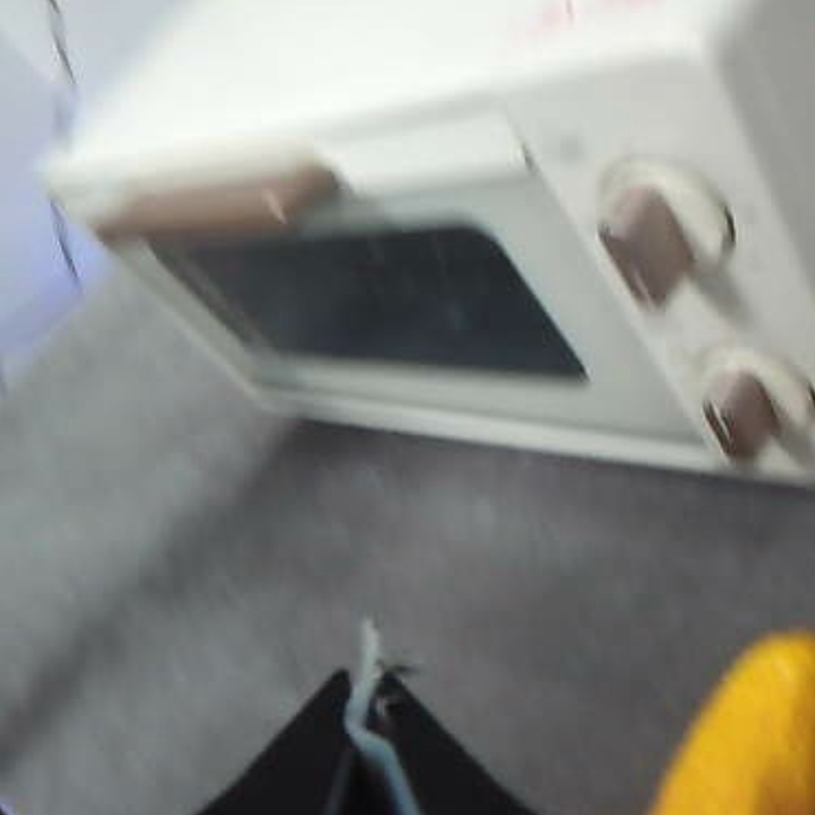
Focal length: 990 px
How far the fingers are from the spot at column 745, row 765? ~19.9 centimeters.
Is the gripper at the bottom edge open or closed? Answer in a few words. Closed or nearly closed
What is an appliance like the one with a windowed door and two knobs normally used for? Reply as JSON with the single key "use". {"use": "heating or cooking food"}
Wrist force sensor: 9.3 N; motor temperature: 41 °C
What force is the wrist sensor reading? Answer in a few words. 9.3 N
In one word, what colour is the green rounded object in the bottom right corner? Yellow
